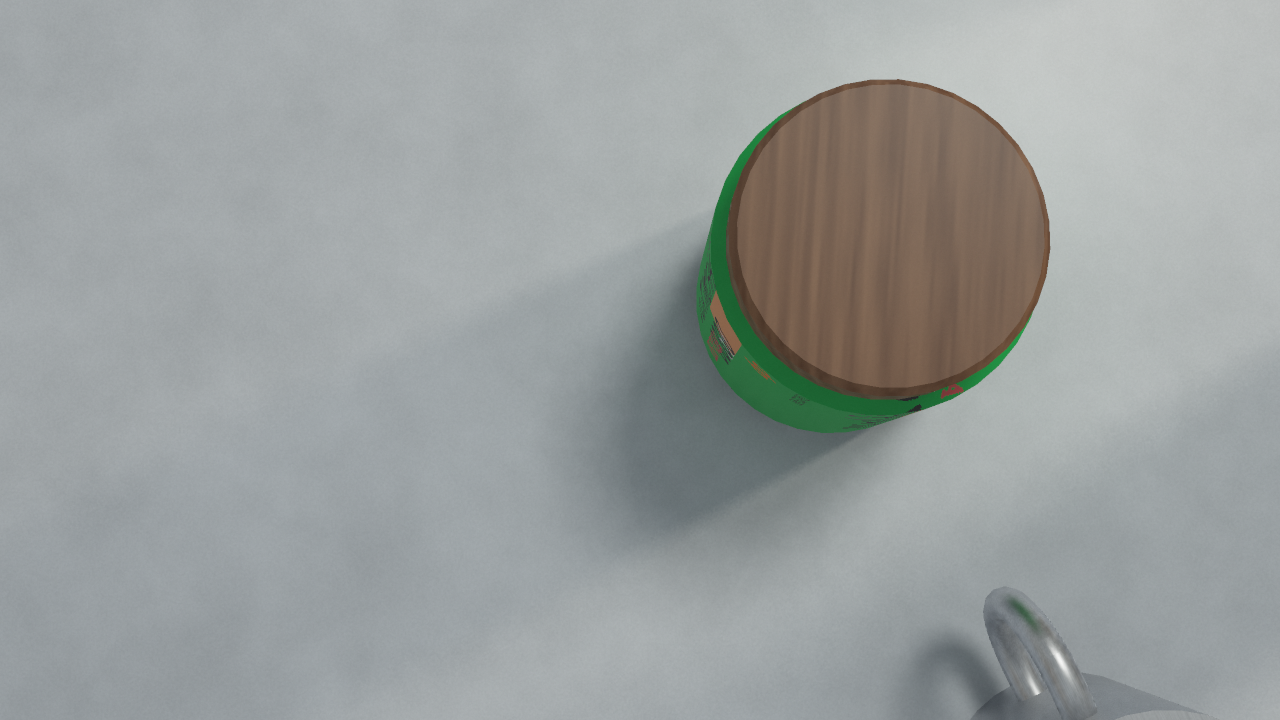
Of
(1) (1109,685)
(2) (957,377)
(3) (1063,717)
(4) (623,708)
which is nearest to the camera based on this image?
(2) (957,377)

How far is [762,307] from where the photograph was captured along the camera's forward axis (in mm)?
355

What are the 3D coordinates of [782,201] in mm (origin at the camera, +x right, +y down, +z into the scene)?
(35, -39, 358)

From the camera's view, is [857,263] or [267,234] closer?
[857,263]

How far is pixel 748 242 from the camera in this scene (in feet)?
1.17

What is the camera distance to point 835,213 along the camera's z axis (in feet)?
1.17

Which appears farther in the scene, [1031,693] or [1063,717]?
[1031,693]

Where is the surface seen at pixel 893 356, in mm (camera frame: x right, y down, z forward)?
(62, -1, 354)

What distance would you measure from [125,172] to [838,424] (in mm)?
250

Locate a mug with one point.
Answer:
[1056,673]

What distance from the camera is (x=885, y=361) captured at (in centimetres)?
35.4

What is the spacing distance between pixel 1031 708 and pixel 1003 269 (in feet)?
0.48

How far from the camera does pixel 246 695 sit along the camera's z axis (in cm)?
46.2

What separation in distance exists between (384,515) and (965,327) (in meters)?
0.21

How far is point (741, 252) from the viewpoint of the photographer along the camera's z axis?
357 millimetres

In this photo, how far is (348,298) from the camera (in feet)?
1.56

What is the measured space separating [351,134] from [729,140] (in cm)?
12.6

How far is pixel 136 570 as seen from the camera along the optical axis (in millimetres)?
466
